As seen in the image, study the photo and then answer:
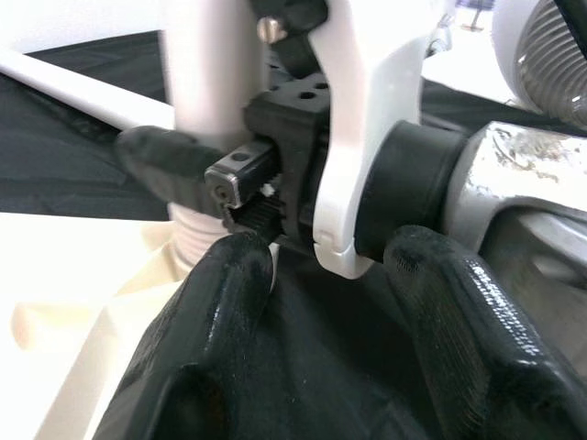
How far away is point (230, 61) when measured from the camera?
4.98 inches

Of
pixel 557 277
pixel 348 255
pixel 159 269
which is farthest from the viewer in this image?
pixel 159 269

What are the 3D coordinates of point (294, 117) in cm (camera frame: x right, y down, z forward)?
(-0.1, -2.9, 10.8)

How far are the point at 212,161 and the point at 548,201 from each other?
9.7cm

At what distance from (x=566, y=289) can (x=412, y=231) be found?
0.04 metres

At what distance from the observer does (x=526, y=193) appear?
0.08 m

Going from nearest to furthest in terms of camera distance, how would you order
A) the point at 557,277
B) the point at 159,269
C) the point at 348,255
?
1. the point at 557,277
2. the point at 348,255
3. the point at 159,269

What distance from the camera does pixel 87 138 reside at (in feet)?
1.03

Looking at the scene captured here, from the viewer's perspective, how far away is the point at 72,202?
0.786 feet

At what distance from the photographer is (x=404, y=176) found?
4.05 inches

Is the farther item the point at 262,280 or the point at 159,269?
the point at 159,269

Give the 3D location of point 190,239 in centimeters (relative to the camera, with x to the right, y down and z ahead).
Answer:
(-4.6, 0.9, 16.1)

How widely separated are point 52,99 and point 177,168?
0.35 m

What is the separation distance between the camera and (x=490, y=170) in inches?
3.53

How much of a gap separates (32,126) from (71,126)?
0.117 feet

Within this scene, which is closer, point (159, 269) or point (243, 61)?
point (243, 61)

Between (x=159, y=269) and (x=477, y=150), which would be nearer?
(x=477, y=150)

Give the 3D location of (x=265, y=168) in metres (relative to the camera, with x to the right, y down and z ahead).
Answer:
(-0.010, -0.016, 0.117)

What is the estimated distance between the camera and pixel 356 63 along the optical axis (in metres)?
0.09

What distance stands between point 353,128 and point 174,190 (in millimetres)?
73

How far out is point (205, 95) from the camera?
0.13 m

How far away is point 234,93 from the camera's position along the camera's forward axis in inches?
5.21

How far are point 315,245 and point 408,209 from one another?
0.100 feet
